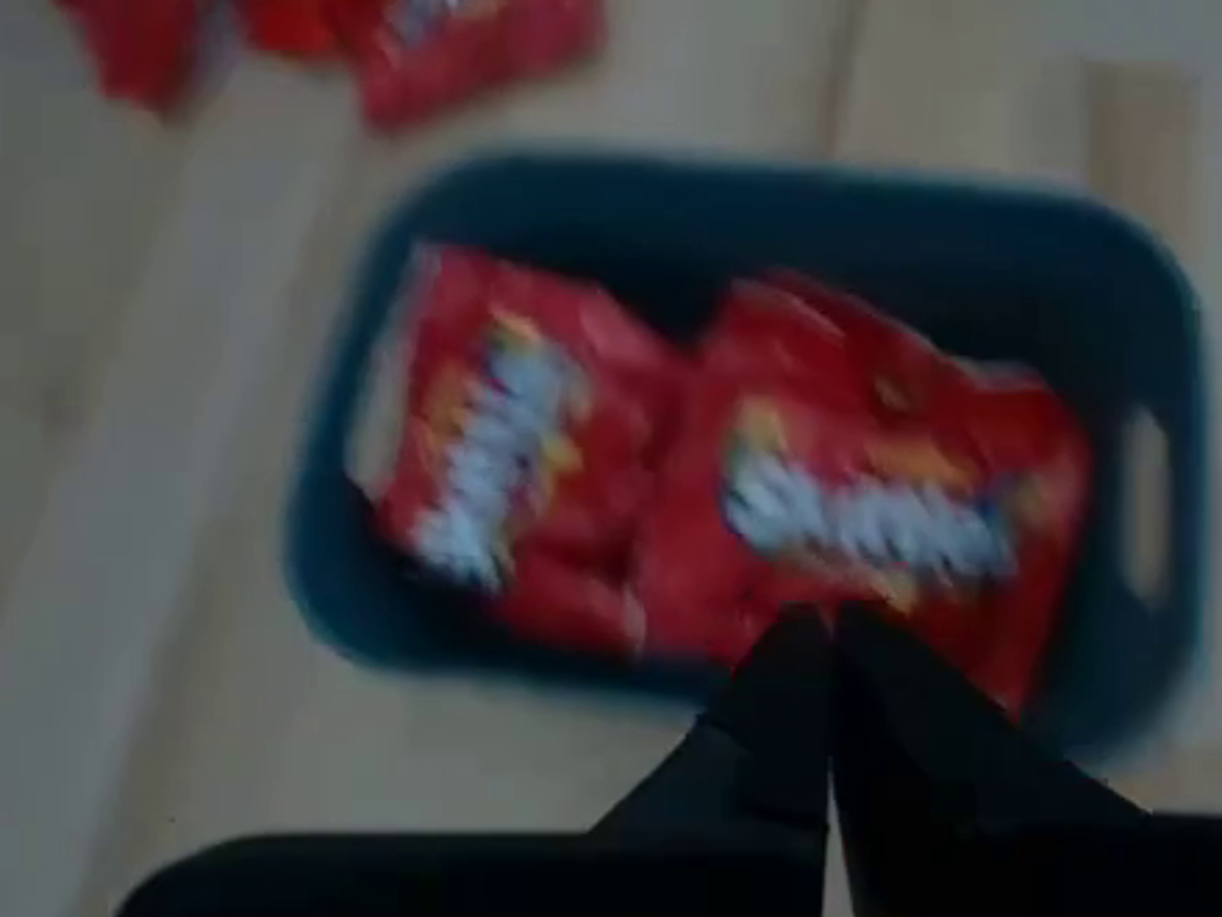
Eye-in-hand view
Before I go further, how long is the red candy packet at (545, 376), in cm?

Roughly 6.7 centimetres

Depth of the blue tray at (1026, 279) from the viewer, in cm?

Roughly 17.5 centimetres

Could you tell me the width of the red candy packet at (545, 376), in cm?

Roughly 4.8 centimetres

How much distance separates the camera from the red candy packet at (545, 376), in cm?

Roughly 17.2 centimetres

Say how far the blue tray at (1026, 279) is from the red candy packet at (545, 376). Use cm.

Roughly 9.5 centimetres

